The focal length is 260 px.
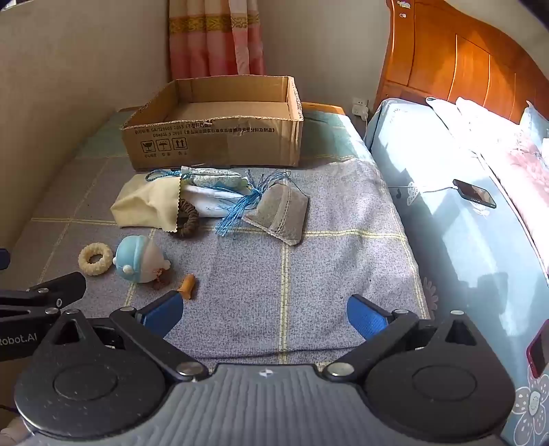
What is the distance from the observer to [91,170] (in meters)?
0.36

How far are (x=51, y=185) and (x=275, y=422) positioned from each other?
1.697ft

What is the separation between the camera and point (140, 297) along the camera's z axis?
22.3 centimetres

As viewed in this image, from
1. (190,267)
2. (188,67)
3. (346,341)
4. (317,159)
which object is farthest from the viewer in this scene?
(188,67)

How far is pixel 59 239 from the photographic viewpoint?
0.862 feet

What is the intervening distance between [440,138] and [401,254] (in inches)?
30.19

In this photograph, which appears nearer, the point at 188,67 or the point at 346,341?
the point at 346,341

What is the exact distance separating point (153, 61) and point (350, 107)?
1.03 m

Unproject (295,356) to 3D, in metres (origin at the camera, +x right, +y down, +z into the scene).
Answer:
(0.023, 0.099, 0.193)

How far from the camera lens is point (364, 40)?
0.92 metres

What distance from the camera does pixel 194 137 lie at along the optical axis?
0.31m

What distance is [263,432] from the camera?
0.04m

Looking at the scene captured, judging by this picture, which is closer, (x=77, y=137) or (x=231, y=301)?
(x=231, y=301)

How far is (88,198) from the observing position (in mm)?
311

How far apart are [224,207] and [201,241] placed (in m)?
0.04

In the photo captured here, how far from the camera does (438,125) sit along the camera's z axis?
811mm

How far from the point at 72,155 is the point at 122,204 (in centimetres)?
28.8

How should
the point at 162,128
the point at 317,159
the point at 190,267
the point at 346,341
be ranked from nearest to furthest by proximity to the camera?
the point at 346,341 → the point at 190,267 → the point at 162,128 → the point at 317,159

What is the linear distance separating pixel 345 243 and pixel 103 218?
303 mm

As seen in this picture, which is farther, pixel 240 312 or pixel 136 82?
pixel 136 82

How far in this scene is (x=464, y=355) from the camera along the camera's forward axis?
54mm

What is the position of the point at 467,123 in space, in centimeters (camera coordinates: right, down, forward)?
(79.4, -44.3, 70.5)

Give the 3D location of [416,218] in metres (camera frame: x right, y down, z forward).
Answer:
(0.471, -0.055, 0.705)
